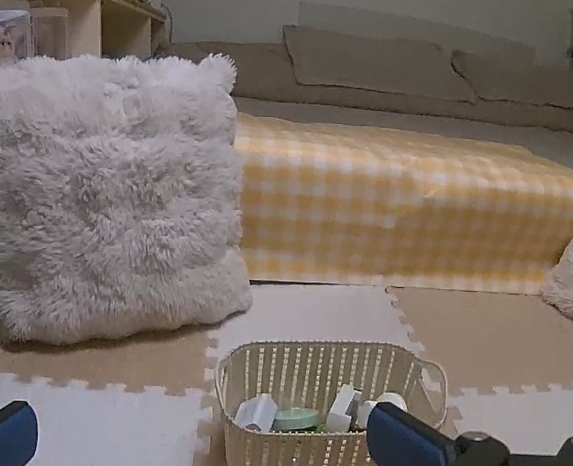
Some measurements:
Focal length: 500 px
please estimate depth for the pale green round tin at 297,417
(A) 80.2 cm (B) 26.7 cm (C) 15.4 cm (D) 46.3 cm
D
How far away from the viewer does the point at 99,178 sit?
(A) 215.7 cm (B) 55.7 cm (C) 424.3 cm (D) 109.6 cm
B
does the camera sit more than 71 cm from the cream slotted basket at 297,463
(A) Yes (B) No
B
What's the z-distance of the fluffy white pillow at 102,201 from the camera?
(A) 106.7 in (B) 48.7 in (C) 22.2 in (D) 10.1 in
C
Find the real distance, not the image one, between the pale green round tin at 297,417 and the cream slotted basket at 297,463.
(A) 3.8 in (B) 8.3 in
A
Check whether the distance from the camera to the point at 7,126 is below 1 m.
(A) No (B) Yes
B
